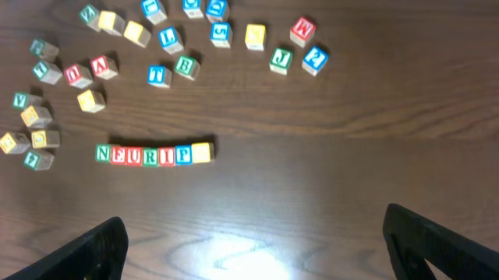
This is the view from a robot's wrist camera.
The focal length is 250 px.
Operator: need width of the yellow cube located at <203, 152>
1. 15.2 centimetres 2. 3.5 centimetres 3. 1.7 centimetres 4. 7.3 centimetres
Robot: 2
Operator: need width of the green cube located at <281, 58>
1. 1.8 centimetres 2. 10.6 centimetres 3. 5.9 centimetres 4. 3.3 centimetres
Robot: 4
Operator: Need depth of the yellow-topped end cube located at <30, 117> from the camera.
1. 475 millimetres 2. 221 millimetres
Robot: 1
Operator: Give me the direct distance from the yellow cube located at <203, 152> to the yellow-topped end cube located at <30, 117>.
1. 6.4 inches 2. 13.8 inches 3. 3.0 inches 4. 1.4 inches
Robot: 2
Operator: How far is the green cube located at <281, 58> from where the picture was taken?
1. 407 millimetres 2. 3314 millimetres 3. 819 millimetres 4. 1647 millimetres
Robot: 1
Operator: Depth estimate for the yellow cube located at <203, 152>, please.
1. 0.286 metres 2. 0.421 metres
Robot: 2
